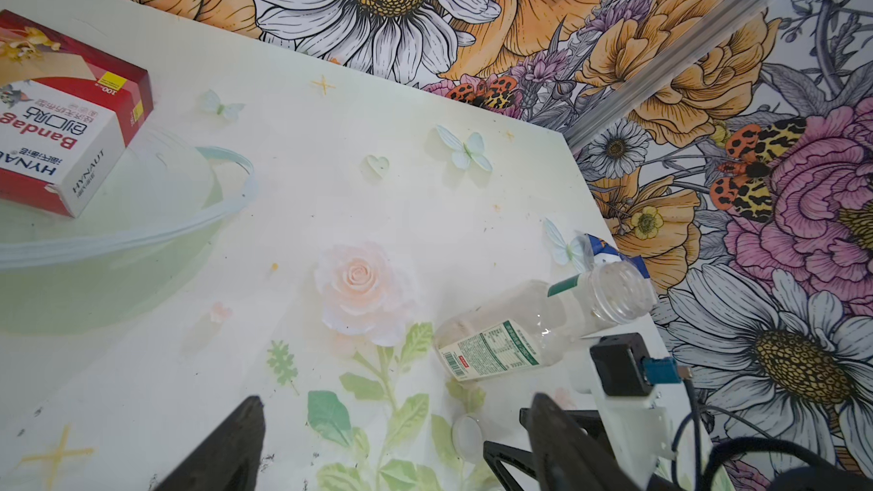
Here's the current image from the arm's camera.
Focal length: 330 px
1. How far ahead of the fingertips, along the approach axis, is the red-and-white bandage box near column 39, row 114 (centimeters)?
The red-and-white bandage box near column 39, row 114: 19.2 cm.
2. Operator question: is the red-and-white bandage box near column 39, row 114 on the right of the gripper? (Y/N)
N.
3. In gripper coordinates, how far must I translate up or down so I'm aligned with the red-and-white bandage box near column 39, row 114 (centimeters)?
Go 5.0 cm up.
